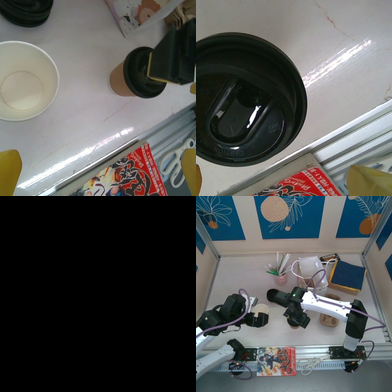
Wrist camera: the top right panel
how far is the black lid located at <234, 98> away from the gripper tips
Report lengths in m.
0.045 meters
